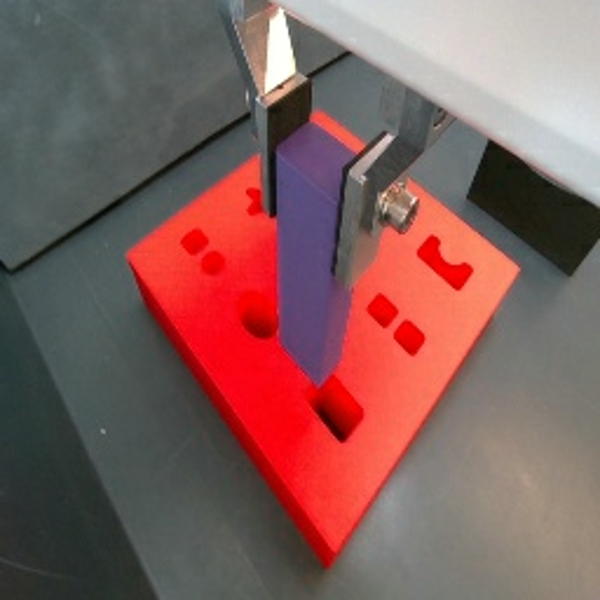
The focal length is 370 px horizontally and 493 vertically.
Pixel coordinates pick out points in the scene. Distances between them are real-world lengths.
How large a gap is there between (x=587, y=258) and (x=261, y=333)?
33.7cm

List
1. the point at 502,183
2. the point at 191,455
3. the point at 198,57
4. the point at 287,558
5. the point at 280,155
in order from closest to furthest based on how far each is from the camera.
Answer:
the point at 280,155 → the point at 287,558 → the point at 191,455 → the point at 502,183 → the point at 198,57

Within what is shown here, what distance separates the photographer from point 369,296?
0.919 ft

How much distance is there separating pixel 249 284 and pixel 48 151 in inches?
9.27

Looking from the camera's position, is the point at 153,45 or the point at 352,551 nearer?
the point at 352,551

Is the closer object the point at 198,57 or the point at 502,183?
the point at 502,183

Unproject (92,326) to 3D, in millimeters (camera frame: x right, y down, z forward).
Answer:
(-176, 16, 321)

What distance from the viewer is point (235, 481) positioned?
26.4 centimetres

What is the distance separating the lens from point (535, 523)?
256mm

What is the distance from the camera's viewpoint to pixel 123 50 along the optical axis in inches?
14.94

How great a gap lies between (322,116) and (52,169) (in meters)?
0.269

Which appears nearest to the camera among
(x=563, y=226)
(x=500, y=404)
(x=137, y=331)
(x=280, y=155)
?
(x=280, y=155)

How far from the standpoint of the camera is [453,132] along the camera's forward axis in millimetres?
462

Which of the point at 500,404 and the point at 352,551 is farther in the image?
the point at 500,404

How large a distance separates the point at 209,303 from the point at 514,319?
27.3 centimetres

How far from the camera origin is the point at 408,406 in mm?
240

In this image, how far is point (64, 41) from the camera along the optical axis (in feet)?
1.157

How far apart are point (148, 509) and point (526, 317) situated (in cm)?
34.1

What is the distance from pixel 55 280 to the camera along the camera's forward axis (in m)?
0.343

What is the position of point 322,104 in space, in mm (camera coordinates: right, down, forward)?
(39, -197, 484)

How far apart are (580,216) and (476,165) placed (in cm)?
12.8

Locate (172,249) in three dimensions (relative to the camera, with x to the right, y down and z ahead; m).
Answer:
(-0.098, -0.032, 0.296)

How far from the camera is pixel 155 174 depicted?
0.413 meters
